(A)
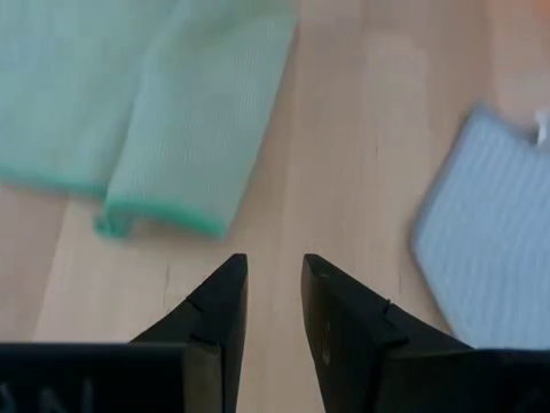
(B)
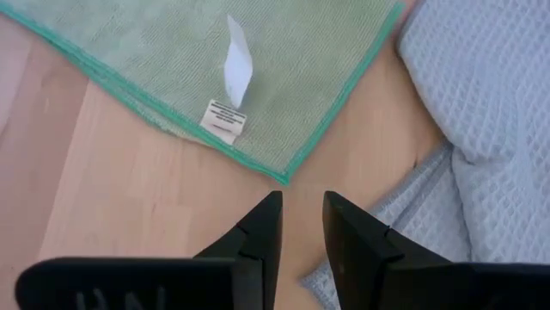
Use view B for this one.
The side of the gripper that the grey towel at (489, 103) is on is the right.
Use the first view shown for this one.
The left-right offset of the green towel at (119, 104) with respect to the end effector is 9.5 centimeters to the left.
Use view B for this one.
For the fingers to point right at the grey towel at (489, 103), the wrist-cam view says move up.
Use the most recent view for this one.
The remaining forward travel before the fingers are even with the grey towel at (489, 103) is 8.2 centimeters.
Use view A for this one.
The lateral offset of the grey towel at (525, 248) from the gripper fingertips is 16.0 centimeters to the right.
